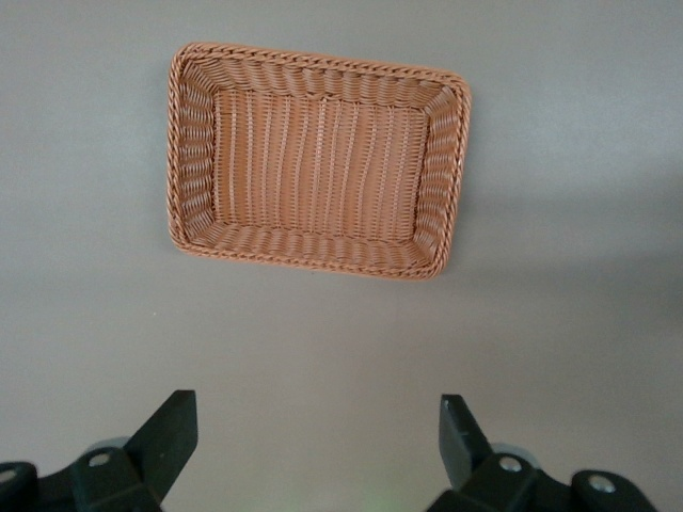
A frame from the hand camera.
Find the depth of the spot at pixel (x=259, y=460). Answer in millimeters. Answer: Roughly 639 mm
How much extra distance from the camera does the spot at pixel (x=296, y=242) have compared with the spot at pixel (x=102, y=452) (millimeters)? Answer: Roughly 435 mm
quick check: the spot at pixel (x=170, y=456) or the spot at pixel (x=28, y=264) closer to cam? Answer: The spot at pixel (x=170, y=456)
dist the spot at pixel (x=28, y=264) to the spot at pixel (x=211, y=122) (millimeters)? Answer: Roughly 333 mm
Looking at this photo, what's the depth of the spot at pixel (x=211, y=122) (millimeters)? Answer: Roughly 527 mm
